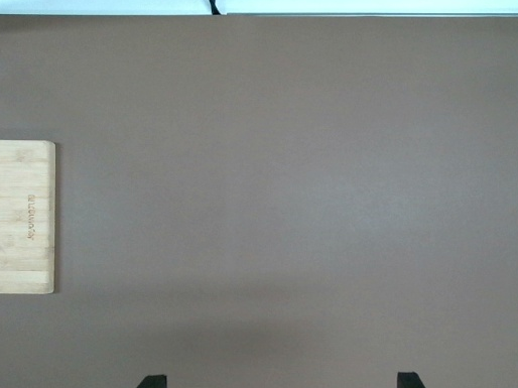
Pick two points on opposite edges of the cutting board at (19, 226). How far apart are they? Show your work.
Physical span ≈ 23.4 cm
Endpoints: (19, 141), (19, 292)
Span in pixels = 292 − 141 = 151 px
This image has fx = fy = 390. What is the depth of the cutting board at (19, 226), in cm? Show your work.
Depth = focal length × physical span ÷ span in pixels = 390 × 23.4 ÷ 151 = 60.4 cm
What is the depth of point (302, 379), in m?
0.620
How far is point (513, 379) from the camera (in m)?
0.620
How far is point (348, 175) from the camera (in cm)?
61.6
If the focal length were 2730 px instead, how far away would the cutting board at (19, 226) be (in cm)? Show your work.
Depth = focal length × physical span ÷ span in pixels = 2730 × 23.4 ÷ 151 = 423.1 cm
